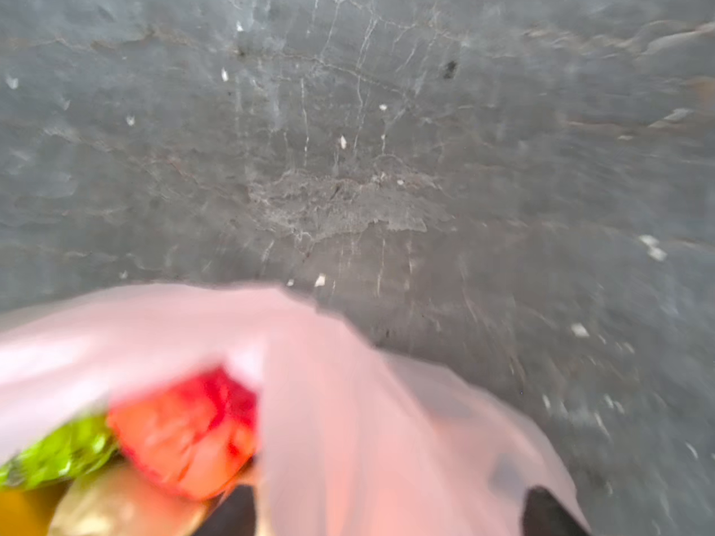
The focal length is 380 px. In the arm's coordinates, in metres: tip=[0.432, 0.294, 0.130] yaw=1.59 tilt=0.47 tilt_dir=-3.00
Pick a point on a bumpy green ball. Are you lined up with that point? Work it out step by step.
Bumpy green ball: pixel (78, 447)
Where the gripper would land: (400, 386)
Offset right in the image: about -0.137 m
Offset up in the image: about -0.014 m
Image right, in the arm's axes = (cos(yaw), sin(yaw)) = (cos(1.59), sin(1.59)) = (-0.019, 1.000)
Image up, in the arm's axes = (-sin(yaw), cos(yaw)) = (-1.000, -0.019)
Move = offset right * image right + offset up * image up = -0.137 * (-0.019, 1.000) + (-0.014) * (-1.000, -0.019) = (0.017, -0.137) m
Target = tip + move = (0.432, 0.294) + (0.017, -0.137) = (0.449, 0.157) m
Distance to move = sqrt(0.017^2 + (-0.137)^2) = 0.138 m
Lined up (within 0.02 m)? 0.138 >= 0.02, so no
